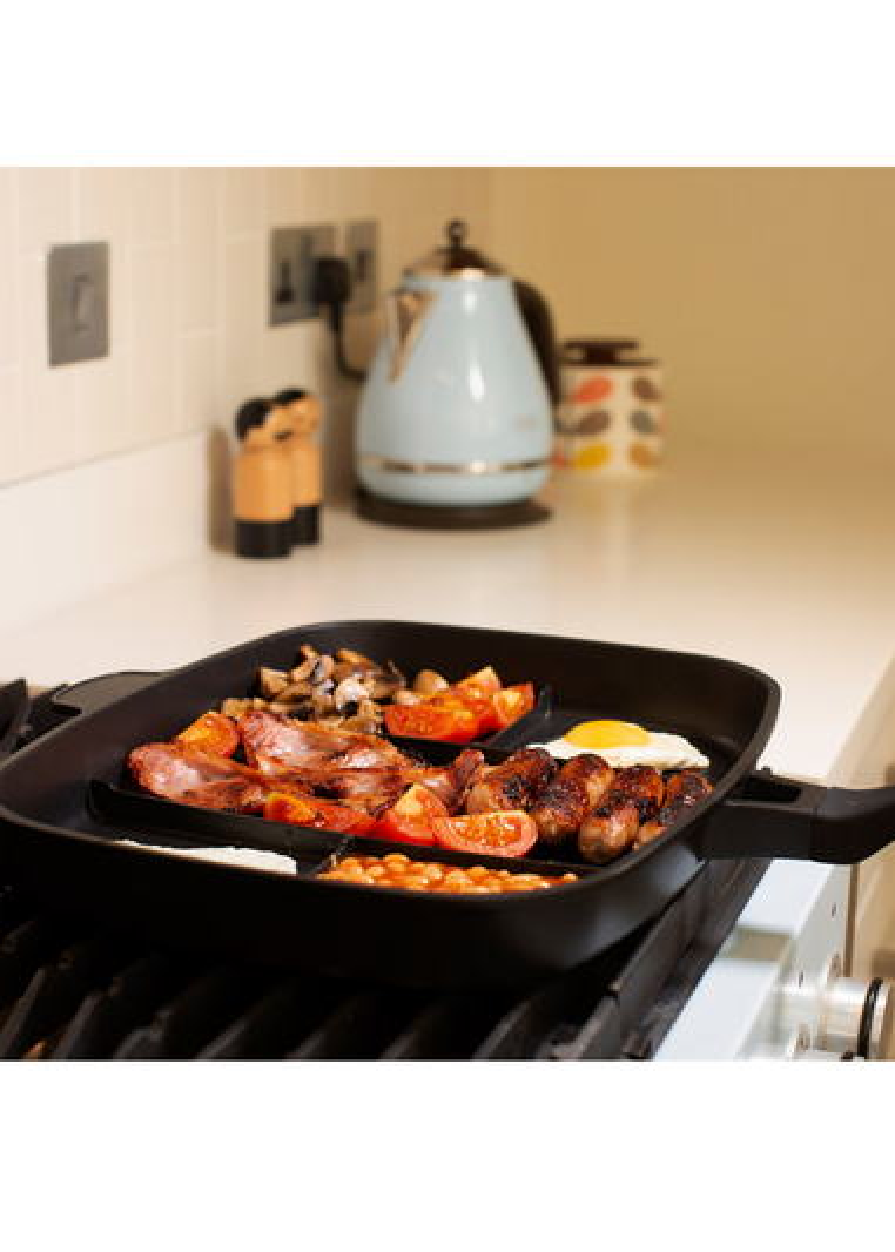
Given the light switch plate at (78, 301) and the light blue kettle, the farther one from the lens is the light blue kettle.
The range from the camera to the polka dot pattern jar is 2.12 m.
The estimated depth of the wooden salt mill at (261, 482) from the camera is 1.74 m.
